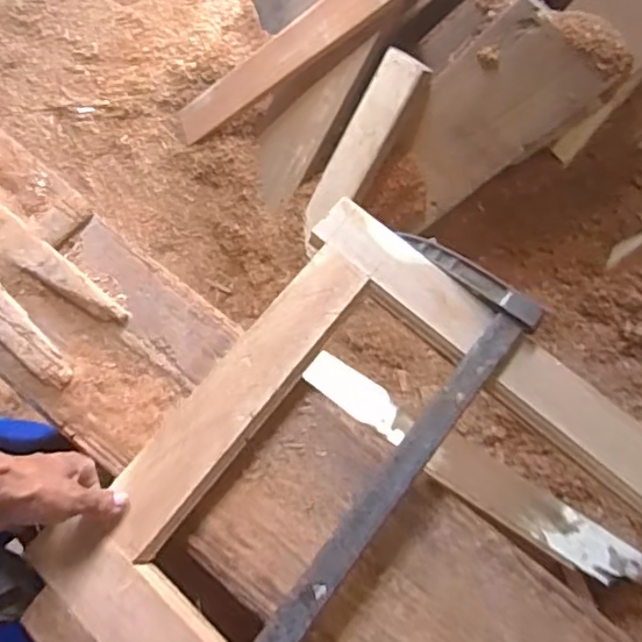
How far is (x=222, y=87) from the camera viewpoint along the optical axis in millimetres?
1345

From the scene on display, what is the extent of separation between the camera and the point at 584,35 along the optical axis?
97.1 cm

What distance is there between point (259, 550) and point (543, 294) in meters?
0.80

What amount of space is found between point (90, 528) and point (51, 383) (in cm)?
14.7

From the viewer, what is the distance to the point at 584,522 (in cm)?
118.3

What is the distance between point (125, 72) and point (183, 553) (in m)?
1.17

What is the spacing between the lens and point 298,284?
0.70 meters

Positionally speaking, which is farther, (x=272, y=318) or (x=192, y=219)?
(x=192, y=219)

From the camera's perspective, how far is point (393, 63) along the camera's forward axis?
1.11m

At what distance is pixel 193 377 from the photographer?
2.279 ft

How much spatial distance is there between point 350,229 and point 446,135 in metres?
0.50

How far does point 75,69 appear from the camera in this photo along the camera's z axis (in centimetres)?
143.1

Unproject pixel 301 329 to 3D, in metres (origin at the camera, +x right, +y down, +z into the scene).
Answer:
(-0.025, 0.001, 0.690)

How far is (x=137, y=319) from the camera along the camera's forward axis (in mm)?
701

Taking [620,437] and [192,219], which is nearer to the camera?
[620,437]

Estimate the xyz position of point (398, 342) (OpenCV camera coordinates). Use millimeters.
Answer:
(134, 24, 1280)

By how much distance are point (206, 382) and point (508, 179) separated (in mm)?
807

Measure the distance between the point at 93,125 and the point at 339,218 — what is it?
940mm

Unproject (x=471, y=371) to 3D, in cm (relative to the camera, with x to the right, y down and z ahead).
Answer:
(14.4, 4.0, 69.6)

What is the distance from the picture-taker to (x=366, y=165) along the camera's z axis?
1188mm
